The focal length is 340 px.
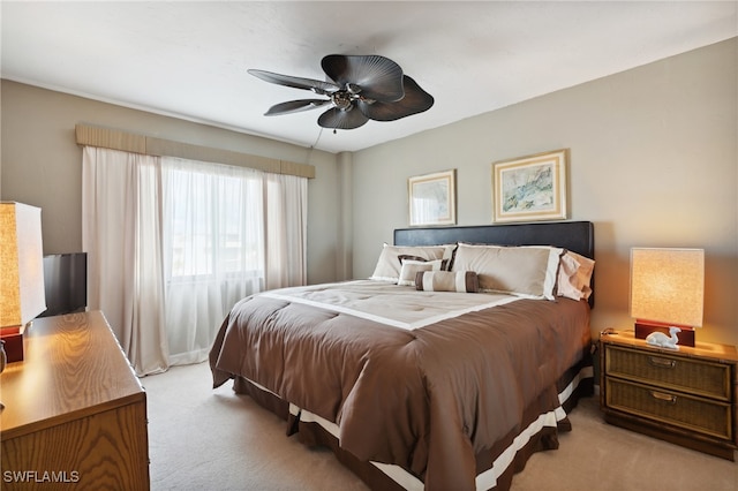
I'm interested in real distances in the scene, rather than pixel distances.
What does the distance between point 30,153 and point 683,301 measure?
4836mm

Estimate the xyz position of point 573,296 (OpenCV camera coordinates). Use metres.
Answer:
(1.53, 0.38, 2.52)

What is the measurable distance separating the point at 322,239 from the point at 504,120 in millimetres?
2742

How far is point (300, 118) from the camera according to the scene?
11.6 feet

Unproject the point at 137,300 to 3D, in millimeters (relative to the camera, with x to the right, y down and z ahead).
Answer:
(-2161, 512, 3146)

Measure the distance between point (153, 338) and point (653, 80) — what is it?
475 cm

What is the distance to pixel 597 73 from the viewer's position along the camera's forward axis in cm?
264

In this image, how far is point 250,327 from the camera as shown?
2.33 meters

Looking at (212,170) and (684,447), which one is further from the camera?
(212,170)

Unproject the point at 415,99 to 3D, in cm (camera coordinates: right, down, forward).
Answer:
(30, -95, 220)

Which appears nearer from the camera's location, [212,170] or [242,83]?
[242,83]

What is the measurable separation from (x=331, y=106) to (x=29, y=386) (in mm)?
2300

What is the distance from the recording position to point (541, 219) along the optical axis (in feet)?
10.1

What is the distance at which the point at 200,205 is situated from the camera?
142 inches

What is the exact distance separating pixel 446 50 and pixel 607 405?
2603 millimetres

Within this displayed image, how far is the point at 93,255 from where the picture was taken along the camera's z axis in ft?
9.66

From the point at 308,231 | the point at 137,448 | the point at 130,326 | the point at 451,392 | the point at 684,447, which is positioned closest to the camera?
the point at 137,448

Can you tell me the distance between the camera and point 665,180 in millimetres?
2439

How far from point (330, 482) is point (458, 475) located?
78cm

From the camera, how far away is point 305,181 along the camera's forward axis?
446 centimetres

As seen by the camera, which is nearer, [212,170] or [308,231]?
[212,170]

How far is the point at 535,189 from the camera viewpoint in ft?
10.2

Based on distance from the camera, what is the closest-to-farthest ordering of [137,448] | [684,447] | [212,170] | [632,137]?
[137,448]
[684,447]
[632,137]
[212,170]
